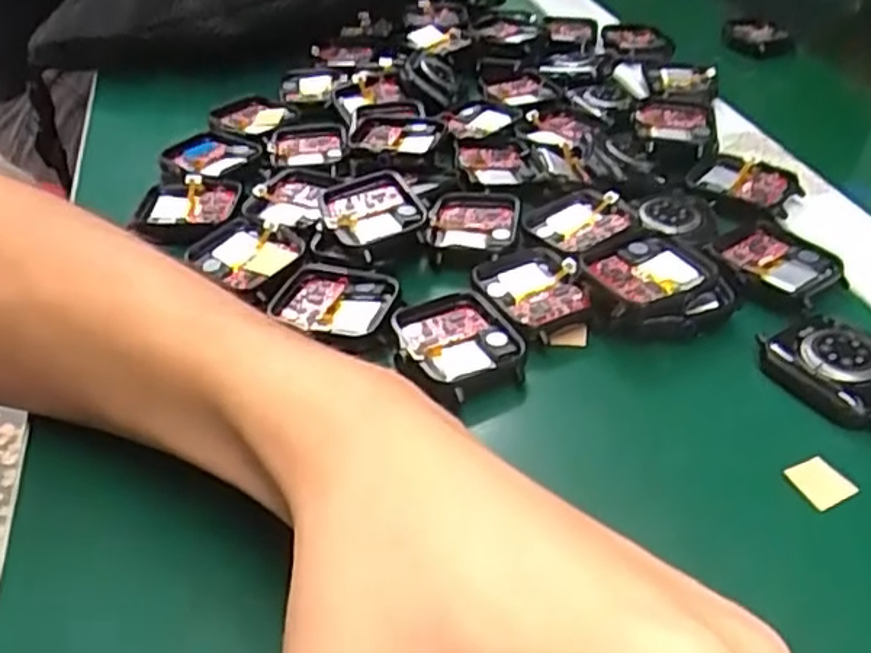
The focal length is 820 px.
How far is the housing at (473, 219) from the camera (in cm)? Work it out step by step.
Opposite edges: (428, 219), (518, 224)
Real size ≈ 3.7 cm
Size in the image = √((518 - 428)² + (224 - 219)²) = 90 px
Distance = focal length · real size / size in the image = 820 · 3.7 / 90 = 33.7 cm
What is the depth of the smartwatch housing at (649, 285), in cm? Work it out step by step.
Opposite edges: (587, 289), (734, 290)
Real size ≈ 5.3 cm
Size in the image = √((734 - 587)² + (290 - 289)²) = 147 px
Distance = focal length · real size / size in the image = 820 · 5.3 / 147 = 29.6 cm
